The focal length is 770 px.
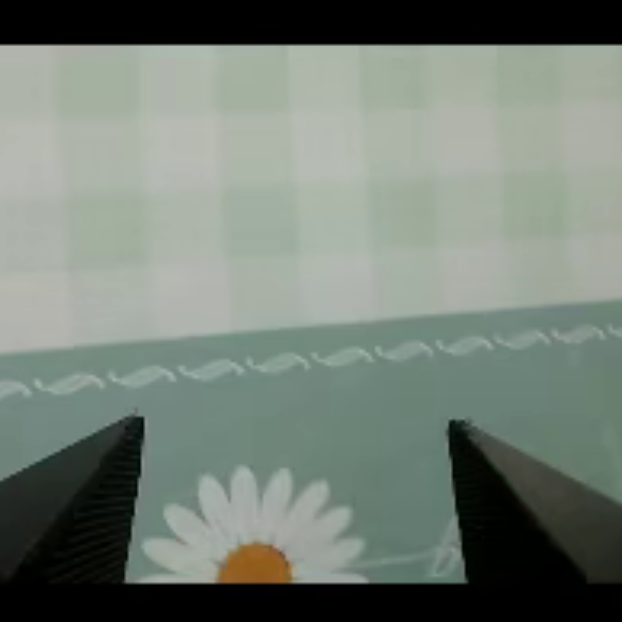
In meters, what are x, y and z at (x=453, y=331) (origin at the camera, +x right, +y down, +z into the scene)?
(0.078, 0.011, 0.419)

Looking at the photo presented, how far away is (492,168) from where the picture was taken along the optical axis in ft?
1.398

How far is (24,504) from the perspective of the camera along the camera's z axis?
8.8cm

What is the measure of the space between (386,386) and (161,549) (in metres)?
0.142

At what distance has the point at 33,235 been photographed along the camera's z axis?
37.3cm

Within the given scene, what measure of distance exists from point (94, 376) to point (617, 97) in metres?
0.327

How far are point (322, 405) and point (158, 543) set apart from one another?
0.107 meters

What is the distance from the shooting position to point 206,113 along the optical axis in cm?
39.3

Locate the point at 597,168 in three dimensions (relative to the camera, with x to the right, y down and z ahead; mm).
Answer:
(163, -81, 440)

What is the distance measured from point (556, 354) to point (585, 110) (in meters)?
0.139

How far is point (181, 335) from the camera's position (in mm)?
387

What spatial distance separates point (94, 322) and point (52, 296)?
0.023 meters

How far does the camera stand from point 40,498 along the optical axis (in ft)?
0.294

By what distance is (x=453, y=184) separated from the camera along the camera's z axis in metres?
0.421

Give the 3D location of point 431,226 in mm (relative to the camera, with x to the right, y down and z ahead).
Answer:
(65, -46, 418)

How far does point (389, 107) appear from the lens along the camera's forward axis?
1.359 ft

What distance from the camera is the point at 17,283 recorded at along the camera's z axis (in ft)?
1.217

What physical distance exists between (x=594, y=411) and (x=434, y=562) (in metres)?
0.125
